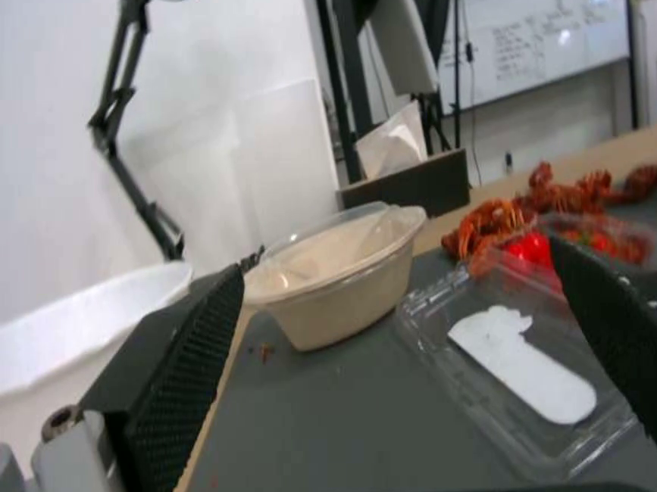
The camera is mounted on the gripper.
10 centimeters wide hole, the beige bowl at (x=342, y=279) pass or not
no

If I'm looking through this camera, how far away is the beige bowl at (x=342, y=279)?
about 31.9 centimeters

